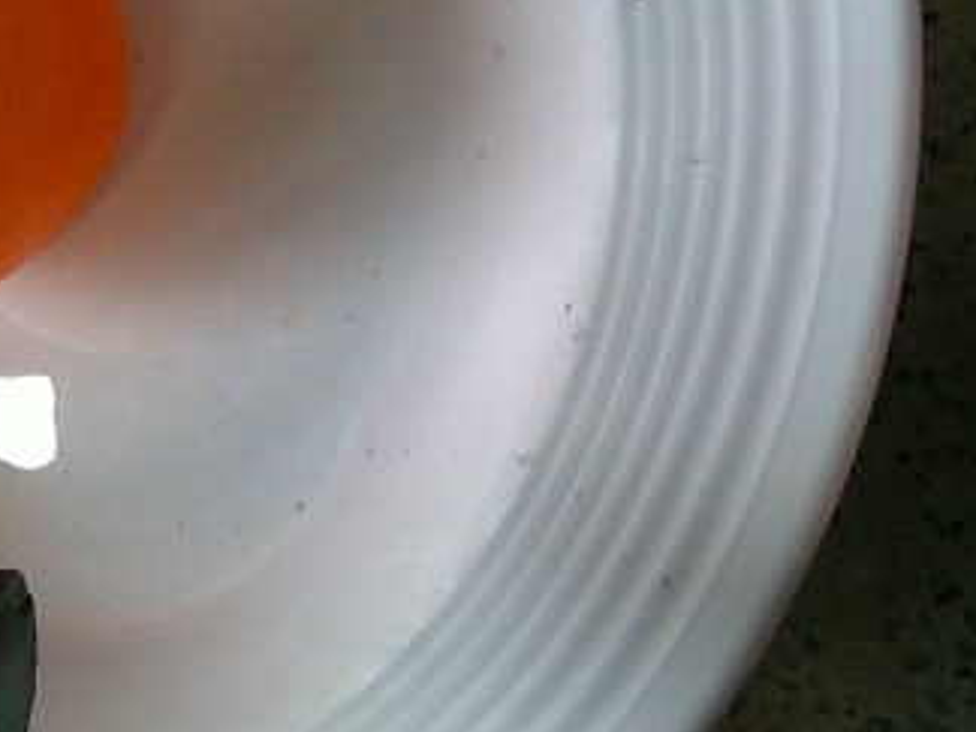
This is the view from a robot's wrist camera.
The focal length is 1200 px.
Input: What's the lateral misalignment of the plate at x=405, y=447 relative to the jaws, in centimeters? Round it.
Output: Close to 1 centimeter left.
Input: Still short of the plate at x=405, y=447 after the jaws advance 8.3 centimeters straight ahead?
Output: no
